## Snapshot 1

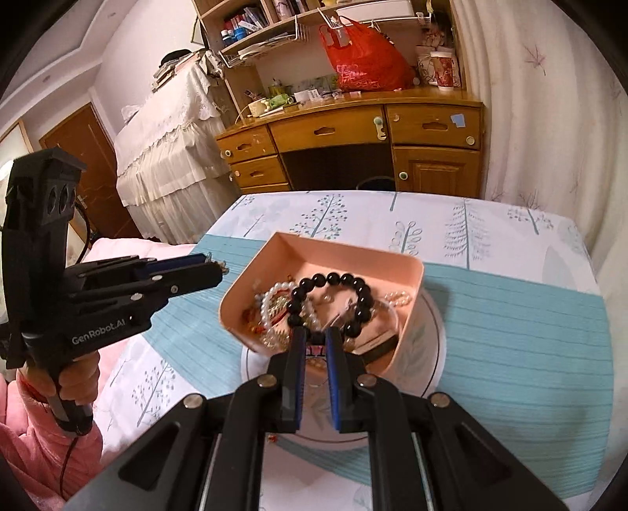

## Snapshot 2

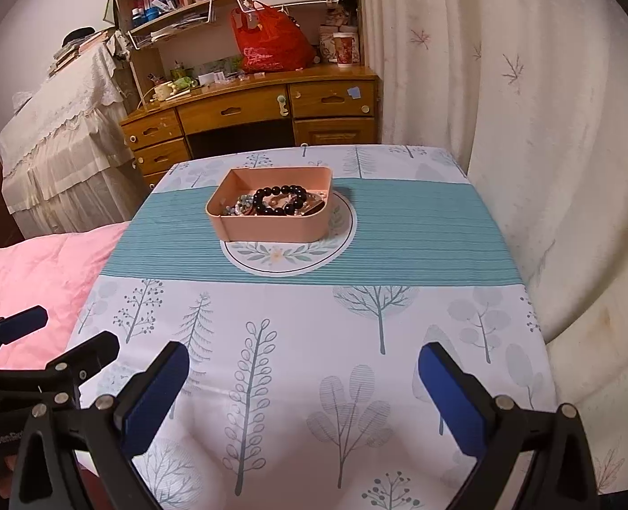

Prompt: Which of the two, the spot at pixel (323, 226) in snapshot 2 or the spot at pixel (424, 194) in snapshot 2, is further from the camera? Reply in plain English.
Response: Looks like the spot at pixel (424, 194) in snapshot 2.

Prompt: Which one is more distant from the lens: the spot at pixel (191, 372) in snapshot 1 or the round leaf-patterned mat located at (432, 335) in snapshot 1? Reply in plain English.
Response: The spot at pixel (191, 372) in snapshot 1 is the more distant one.

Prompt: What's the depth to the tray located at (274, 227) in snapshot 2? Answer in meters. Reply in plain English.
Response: About 0.351 m from the camera.

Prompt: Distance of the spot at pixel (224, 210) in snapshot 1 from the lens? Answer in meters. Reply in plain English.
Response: It's 1.283 m away.

